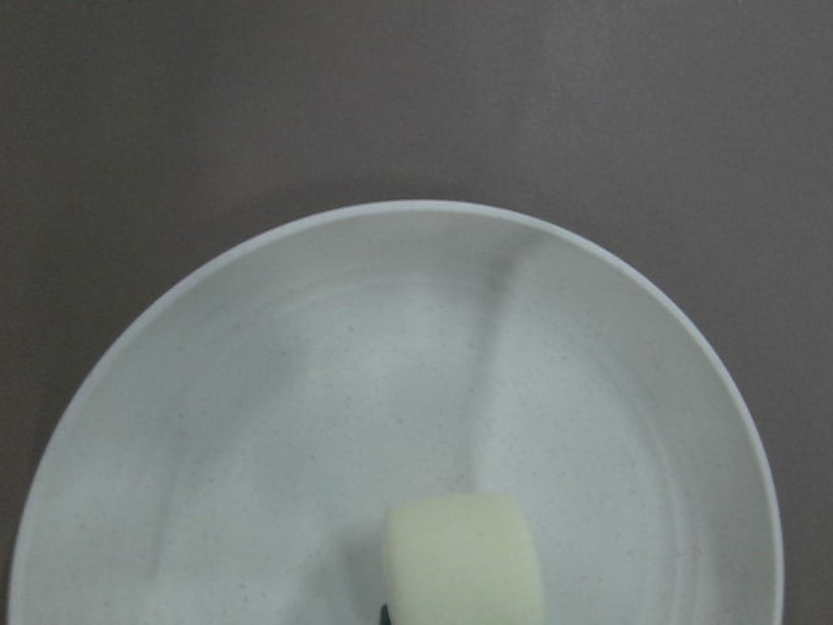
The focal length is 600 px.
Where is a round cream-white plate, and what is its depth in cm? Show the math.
Position in the image: (260, 389)
Endpoints: (65, 412), (749, 412)
Size in pixels = 749 - 65 = 684 px
Physical size ~ 19.5 cm
Depth = focal length * physical size / size in pixels = 600 * 19.5 / 684 = 17.1 cm
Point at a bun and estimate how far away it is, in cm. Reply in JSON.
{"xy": [462, 564], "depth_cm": 12.1}
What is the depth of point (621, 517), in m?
0.196
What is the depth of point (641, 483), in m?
0.195
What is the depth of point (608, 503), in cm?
19.6
